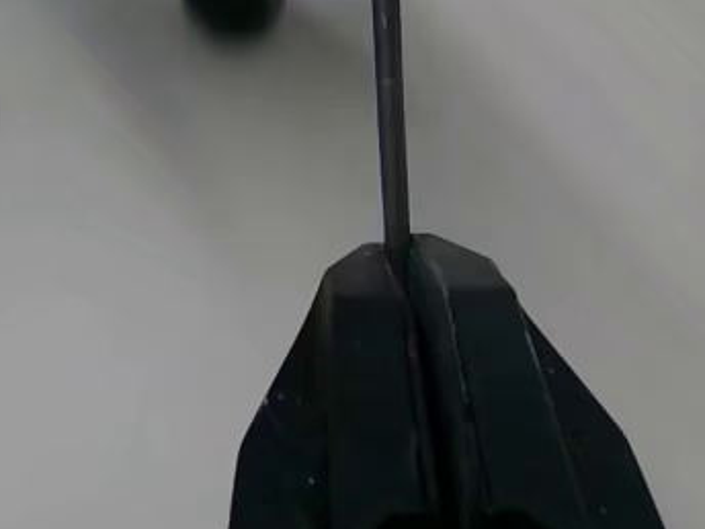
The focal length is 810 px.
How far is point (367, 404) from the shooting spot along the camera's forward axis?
0.218 feet

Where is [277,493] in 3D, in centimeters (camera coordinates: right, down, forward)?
(-0.6, 1.8, 6.4)

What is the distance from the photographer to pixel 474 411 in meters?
0.07

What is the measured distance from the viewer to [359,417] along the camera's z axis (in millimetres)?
65

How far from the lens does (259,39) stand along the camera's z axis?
251mm

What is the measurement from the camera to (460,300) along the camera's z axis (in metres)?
0.07

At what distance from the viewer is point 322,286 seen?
8.2 centimetres

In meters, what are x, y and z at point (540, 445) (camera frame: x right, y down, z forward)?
(0.014, 0.014, 0.064)

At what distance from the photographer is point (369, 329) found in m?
0.07

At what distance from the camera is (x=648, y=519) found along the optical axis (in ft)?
0.21

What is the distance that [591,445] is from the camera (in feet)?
0.22
